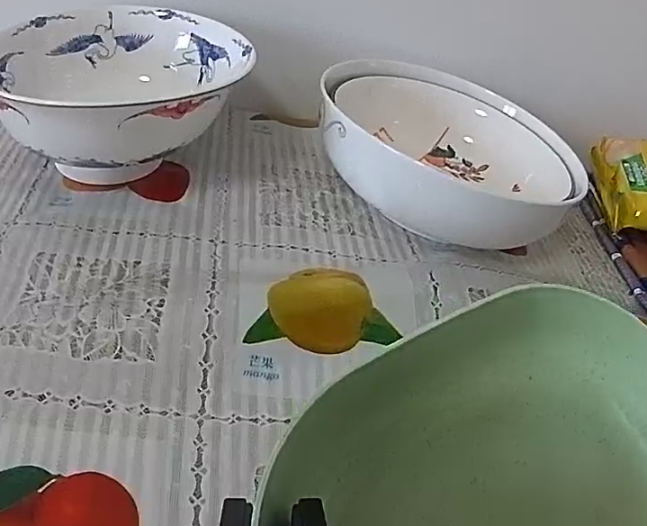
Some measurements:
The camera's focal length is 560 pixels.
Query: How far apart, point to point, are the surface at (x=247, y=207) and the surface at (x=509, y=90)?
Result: around 29.2 cm
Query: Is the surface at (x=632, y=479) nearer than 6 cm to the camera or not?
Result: no
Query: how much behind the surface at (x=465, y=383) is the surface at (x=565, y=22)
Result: around 29.3 cm
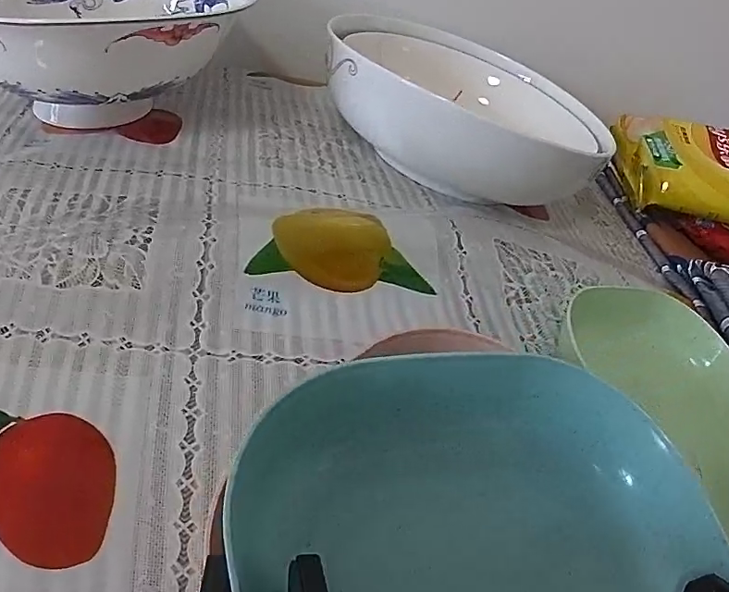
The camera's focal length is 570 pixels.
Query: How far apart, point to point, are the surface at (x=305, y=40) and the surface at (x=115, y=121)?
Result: around 18.6 cm
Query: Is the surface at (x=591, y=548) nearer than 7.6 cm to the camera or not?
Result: no
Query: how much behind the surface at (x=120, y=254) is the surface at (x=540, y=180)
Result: around 8.9 cm
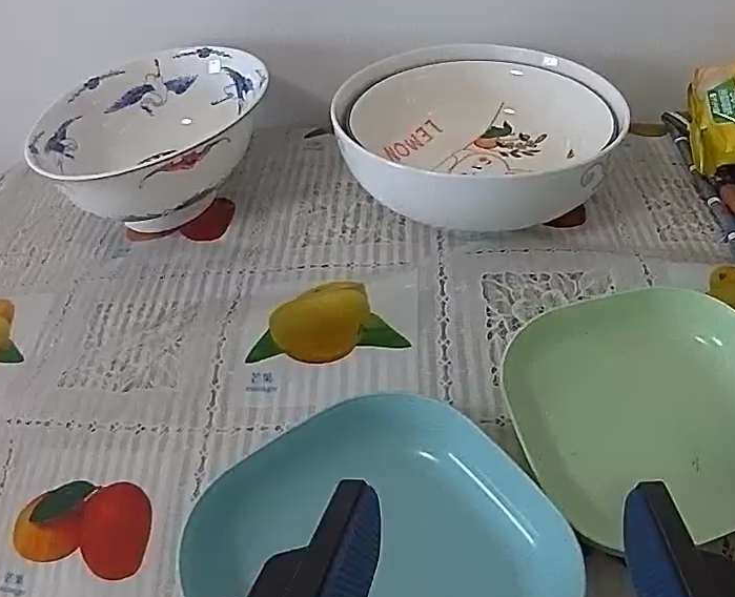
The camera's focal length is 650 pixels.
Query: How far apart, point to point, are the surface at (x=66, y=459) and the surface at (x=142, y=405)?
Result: around 5.3 cm
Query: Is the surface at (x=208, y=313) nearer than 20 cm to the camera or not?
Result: no
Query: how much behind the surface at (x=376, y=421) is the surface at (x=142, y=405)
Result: around 5.7 cm
